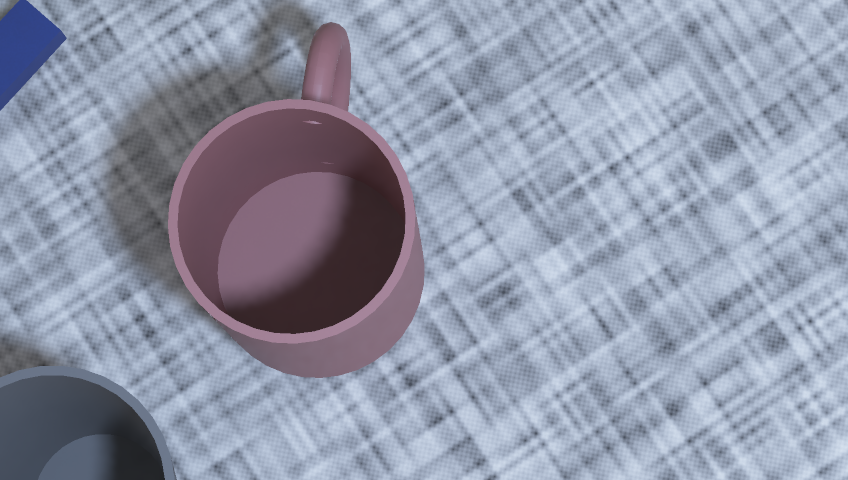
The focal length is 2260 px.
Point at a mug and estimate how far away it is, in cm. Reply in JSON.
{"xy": [301, 227], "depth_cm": 81.0}
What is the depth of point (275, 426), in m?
0.804
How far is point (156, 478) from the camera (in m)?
0.798
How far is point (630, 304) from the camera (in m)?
0.807
